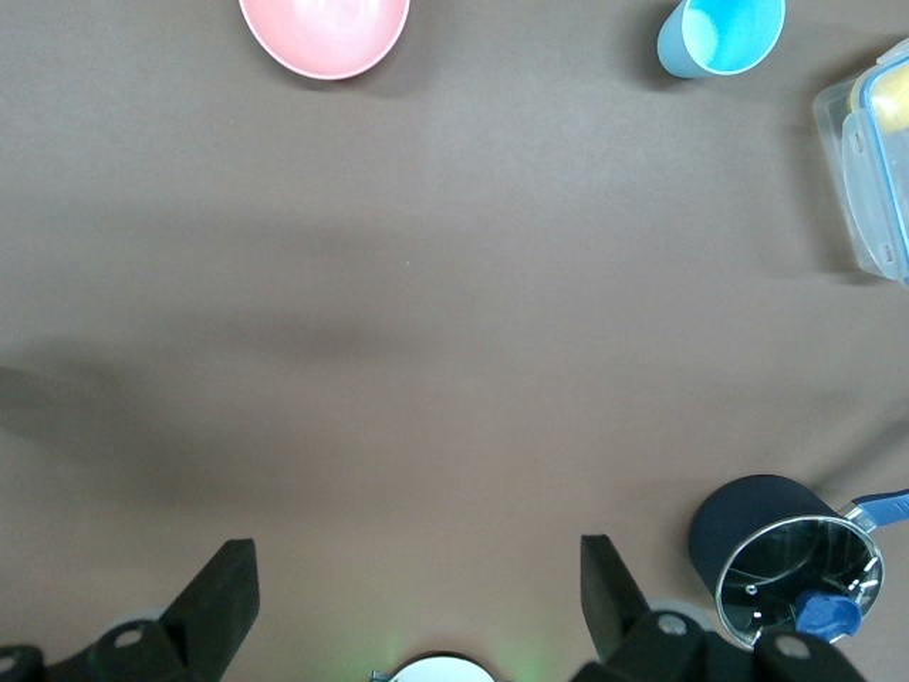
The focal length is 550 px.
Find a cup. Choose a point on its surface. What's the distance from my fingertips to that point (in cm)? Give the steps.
Where the fingertips would meet: at (421, 543), depth ≈ 16.4 cm
Cup: at (712, 36), depth ≈ 48.2 cm
Forward = object depth - fingertip depth = 48.2 - 16.4 = 31.8 cm
Right of the fingertips ≈ 23.6 cm
Down from the fingertips ≈ -33.1 cm
Straight-line distance = √(forward² + right² + down²) = √(31.8² + 23.6² + (-33.1)²) = 51.6 cm
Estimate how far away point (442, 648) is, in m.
0.69
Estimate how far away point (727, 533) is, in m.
0.57
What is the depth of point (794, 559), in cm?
62.1
